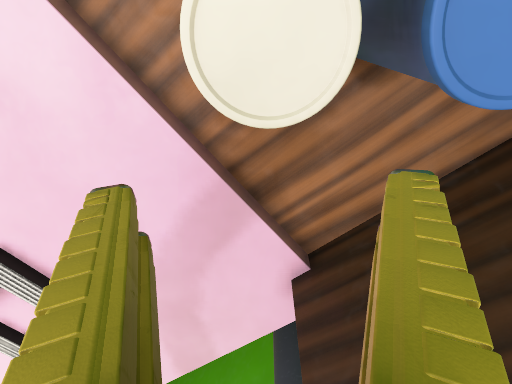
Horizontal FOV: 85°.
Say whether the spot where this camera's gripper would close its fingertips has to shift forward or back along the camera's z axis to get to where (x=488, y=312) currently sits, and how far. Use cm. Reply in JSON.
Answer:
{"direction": "forward", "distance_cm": 10.6}

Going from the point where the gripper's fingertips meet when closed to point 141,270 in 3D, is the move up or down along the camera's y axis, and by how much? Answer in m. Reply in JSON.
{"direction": "down", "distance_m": 0.026}

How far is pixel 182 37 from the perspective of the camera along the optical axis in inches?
5.46

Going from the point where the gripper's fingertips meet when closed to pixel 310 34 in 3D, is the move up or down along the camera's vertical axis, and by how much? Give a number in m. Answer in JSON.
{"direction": "up", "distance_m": 0.089}

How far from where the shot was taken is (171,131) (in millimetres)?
342

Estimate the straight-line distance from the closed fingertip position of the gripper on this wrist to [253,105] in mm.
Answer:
60

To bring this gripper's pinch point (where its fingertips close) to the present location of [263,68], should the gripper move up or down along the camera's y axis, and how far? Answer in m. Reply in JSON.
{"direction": "up", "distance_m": 0.076}

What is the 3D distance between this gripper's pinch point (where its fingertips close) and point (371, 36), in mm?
173

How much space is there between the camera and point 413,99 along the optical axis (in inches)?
13.77

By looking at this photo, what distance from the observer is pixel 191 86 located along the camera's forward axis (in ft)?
1.15

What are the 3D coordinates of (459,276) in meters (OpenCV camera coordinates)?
(0.053, 0.022, 0.072)

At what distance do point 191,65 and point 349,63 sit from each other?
82 millimetres

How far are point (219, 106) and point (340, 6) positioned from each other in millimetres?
76

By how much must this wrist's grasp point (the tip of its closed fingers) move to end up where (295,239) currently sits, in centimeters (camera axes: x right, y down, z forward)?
(6.4, 6.9, 31.6)

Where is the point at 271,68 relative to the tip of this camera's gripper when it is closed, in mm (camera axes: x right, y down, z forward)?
(7, -76, 0)

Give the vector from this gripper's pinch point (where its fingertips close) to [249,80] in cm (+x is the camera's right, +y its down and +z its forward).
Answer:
(-0.5, -7.1, 0.3)

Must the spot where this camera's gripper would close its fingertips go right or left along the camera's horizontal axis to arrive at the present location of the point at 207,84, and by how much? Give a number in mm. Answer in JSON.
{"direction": "left", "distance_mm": 28}

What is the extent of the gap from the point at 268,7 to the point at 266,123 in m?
0.06

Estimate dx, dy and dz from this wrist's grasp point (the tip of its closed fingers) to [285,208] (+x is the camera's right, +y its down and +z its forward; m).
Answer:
(0.045, 0.015, 0.287)

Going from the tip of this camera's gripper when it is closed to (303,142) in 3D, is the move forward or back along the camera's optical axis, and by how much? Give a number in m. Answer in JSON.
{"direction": "forward", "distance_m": 0.234}
